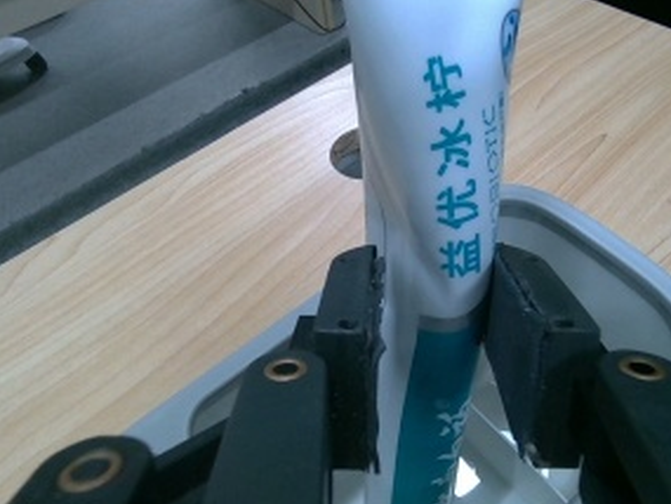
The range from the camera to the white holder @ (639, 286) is 12.4 centimeters.
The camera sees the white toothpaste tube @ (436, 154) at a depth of 7.6 centimeters.
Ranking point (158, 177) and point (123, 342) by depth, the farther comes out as point (158, 177).
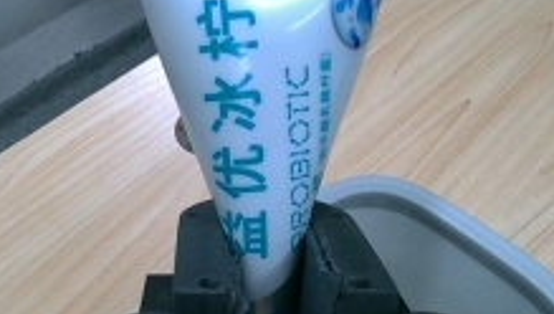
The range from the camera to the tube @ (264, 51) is 7.5 centimeters.
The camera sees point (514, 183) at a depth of 29.8 centimeters.
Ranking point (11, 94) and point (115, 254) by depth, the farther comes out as point (11, 94).
